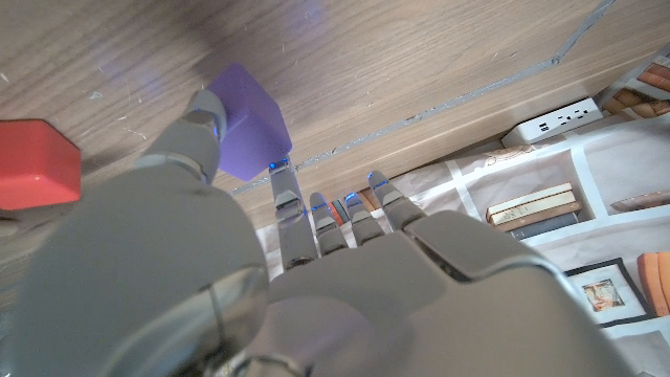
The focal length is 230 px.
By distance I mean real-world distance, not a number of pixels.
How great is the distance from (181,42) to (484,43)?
0.251m

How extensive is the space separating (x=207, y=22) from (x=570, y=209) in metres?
0.608

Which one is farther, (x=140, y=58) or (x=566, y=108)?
(x=566, y=108)

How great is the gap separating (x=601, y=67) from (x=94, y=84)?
23.10 inches

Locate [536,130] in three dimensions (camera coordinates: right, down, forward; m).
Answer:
(0.397, -0.112, 0.450)

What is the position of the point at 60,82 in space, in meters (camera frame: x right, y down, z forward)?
(-0.160, -0.061, 0.139)

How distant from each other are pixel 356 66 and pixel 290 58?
0.058 metres

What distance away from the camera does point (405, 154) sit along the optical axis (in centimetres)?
43.0

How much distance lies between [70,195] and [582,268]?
2.306ft

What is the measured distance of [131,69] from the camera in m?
0.145

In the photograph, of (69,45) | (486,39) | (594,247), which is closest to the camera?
(69,45)

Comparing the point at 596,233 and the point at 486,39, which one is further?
the point at 596,233

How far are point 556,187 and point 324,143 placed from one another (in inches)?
18.07

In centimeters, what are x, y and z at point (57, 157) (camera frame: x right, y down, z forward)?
(-18.7, -2.3, 16.1)

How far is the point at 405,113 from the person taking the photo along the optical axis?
293mm

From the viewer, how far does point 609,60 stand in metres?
0.331

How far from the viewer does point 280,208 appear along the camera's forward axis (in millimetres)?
138

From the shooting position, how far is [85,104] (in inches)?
6.15

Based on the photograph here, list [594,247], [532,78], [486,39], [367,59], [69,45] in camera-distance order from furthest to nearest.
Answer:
[594,247] → [532,78] → [486,39] → [367,59] → [69,45]

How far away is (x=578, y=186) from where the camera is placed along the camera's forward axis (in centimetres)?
43.2

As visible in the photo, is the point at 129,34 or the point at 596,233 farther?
the point at 596,233

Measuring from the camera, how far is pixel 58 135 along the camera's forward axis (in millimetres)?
166

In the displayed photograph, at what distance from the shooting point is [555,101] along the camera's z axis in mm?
411
